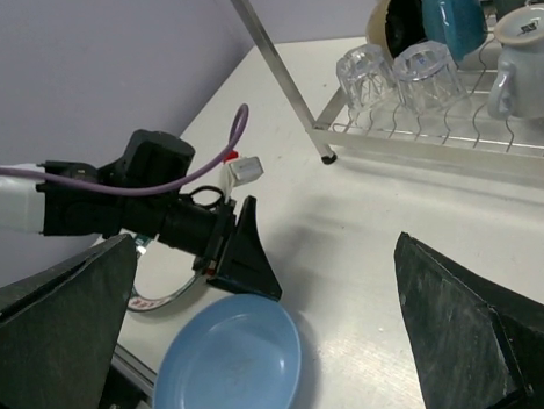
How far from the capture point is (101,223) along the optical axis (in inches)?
18.67

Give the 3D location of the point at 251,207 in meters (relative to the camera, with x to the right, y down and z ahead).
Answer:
(-0.024, 0.003, 0.530)

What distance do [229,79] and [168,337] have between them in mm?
620

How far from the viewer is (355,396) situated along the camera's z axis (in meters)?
0.469

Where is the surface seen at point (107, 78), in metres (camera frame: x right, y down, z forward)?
(-0.325, -0.248, 0.893)

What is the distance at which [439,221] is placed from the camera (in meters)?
0.545

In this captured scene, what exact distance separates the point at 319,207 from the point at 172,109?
504 mm

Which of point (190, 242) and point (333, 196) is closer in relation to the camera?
point (190, 242)

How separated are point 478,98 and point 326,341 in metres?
0.392

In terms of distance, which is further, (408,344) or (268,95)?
(268,95)

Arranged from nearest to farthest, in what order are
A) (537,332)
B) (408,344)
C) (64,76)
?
(537,332), (408,344), (64,76)

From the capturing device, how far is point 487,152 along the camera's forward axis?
481 mm

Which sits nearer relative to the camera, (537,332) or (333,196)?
(537,332)

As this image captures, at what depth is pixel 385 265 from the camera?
1.786ft

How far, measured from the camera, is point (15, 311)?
85 millimetres

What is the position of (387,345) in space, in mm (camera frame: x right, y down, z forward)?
(123, 149, 483)

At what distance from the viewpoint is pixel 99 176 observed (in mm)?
470

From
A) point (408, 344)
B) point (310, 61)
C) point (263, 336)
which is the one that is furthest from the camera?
point (310, 61)

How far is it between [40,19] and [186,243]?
0.555 meters

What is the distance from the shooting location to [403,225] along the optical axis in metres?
0.567

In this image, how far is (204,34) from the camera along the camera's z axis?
1040 millimetres

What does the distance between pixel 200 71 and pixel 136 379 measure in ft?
2.259
